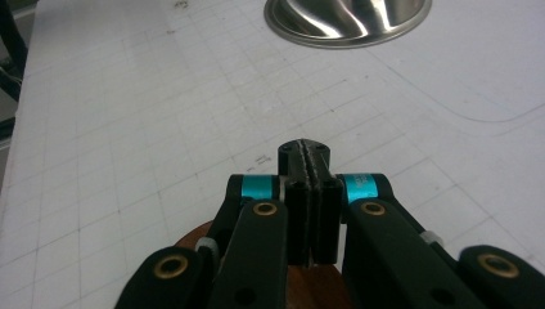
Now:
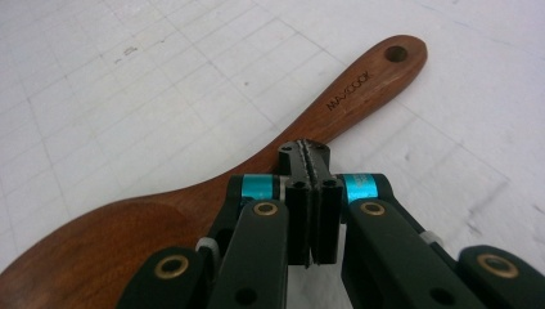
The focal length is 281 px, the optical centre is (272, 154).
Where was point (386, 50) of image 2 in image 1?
out of view
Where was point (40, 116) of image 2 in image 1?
[170, 218]
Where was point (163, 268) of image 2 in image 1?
on the gripper
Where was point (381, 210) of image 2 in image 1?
on the gripper
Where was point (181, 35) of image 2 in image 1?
hidden
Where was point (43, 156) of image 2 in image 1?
hidden
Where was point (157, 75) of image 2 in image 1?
hidden
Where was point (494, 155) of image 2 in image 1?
out of view
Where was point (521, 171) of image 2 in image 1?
out of view
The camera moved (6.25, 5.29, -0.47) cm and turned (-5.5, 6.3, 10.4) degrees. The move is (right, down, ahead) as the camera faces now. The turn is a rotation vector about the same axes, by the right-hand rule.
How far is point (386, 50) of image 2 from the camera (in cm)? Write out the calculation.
In image 1: out of view, so can't triangulate
Estimated depth ≈ 10.6 cm
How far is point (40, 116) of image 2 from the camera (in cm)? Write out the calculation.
In image 1: (170, 218)
Lens distortion: small
Corrected for the turn = (170, 218) rotated by (5.5, -6.3, -10.4) degrees = (148, 213)
Parallax in x = 148 - 40 = 108 px
Pixels from centre = 148 - 272 = -124 px
Depth = (focal length × move right - pixels from centre × move ahead) / parallax = (281 × 6.25 - (-124) × (-0.47)) / 108 = (1756.25 - 58.28) / 108 = 1697.97 / 108 = 15.7 cm
